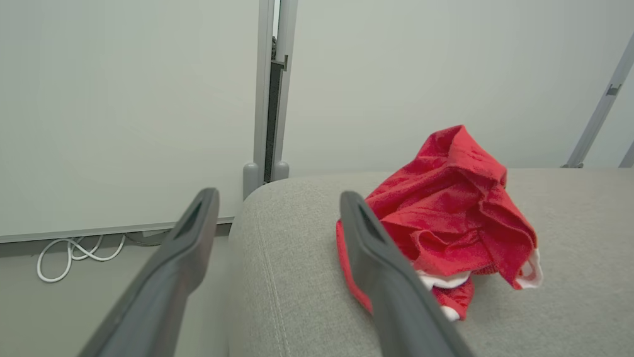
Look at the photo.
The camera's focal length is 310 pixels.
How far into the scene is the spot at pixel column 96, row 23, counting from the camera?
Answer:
51.5cm
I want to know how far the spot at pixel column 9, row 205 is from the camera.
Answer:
59.9cm
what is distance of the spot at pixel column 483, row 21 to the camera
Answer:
77.5cm
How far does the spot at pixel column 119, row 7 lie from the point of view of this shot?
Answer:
51.8cm
